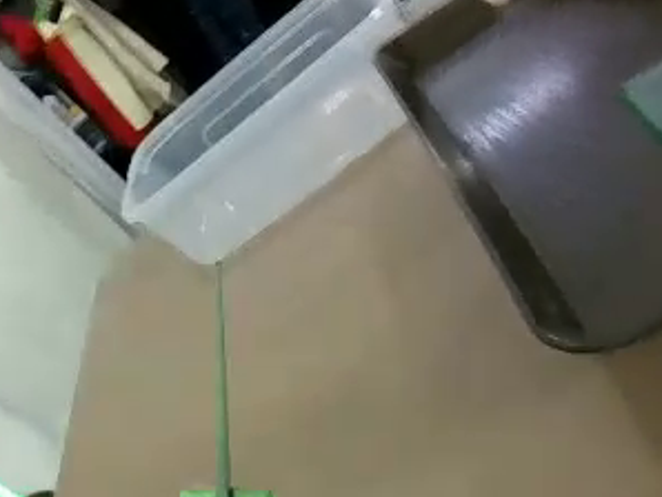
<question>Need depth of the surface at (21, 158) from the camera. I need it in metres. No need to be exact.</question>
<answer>1.94 metres.</answer>
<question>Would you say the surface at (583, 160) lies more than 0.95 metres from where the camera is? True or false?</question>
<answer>False.</answer>
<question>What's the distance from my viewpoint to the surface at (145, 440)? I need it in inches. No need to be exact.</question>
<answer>25 inches.</answer>
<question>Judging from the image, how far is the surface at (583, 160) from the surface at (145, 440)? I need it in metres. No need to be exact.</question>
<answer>0.41 metres.</answer>
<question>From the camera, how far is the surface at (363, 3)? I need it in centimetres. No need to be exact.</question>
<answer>80 centimetres.</answer>
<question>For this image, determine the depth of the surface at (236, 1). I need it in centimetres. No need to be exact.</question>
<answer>179 centimetres.</answer>
